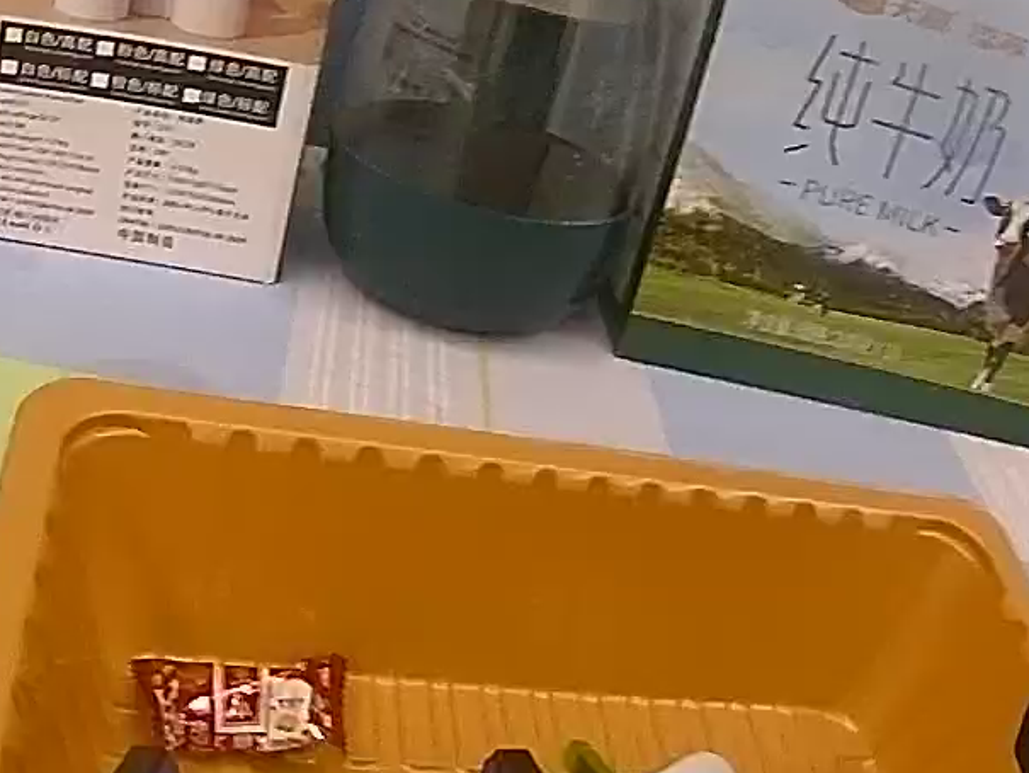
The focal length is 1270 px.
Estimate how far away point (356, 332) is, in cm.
49.6
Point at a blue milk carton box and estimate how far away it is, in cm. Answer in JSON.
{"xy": [932, 172], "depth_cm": 46.7}
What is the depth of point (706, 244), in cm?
49.3
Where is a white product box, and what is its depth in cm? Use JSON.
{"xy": [167, 17], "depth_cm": 45.0}
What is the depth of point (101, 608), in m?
0.308
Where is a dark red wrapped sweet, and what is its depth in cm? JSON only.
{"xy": [240, 704], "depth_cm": 30.2}
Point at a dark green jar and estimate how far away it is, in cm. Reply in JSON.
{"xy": [497, 118], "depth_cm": 45.0}
